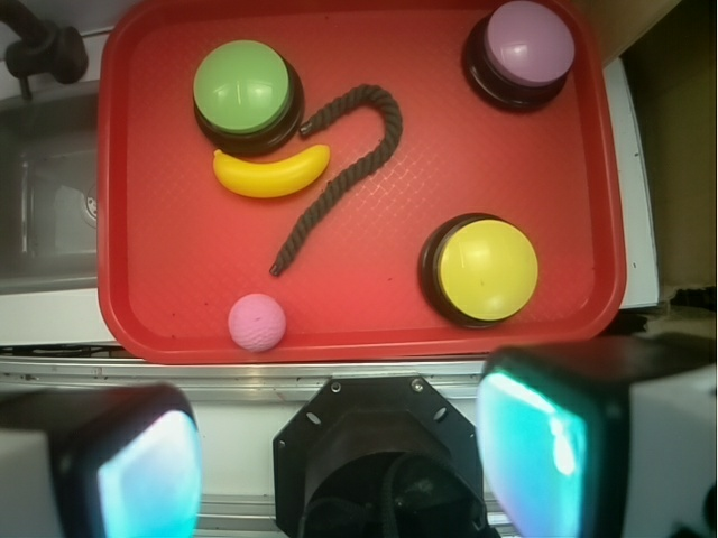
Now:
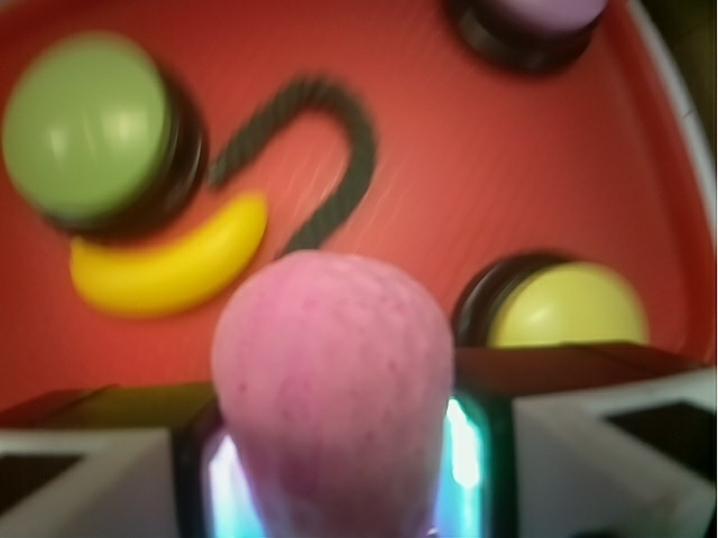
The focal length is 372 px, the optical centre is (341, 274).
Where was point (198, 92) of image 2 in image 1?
[302, 83]
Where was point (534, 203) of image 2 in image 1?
[493, 188]
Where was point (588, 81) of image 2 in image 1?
[552, 119]
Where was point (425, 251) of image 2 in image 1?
[417, 202]
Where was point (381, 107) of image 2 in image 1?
[409, 112]
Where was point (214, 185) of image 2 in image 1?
[303, 136]
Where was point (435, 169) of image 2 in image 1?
[434, 155]
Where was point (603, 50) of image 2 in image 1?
[569, 101]
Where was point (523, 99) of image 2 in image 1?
[502, 123]
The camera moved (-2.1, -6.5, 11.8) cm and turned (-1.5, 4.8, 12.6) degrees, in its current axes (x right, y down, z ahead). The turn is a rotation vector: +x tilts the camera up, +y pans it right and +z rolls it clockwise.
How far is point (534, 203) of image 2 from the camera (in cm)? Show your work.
Same point in image 1: (493, 188)
Lens distortion: small
Without the rotation = (493, 188) rotated by (1.5, -4.8, -12.6) degrees = (436, 153)
Shift in x = 436 − 534 = -98 px
Pixels from centre = 436 − 341 = 95 px
Depth = (focal length × move right − pixels from centre × move ahead) / shift = (372 × (-2.1) − 95 × 11.8) / (-98) = (-781.2 − 1121) / (-98) = -1902.2 / (-98) = 19.4 cm
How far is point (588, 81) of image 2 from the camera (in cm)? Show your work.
Same point in image 1: (552, 119)
Lens distortion: too large to triangulate
Estimated depth ≈ 20.3 cm
